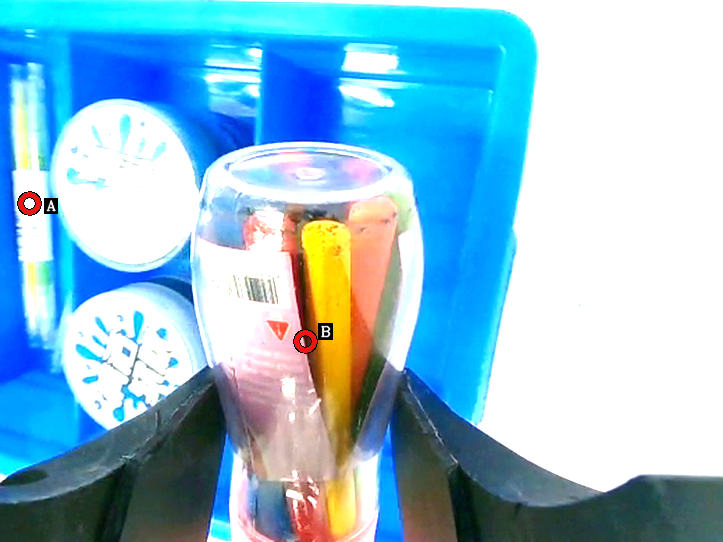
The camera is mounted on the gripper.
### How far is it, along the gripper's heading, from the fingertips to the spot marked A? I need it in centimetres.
14.7 centimetres.

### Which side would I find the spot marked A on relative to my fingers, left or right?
Left.

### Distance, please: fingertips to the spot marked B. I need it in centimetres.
4.2 centimetres.

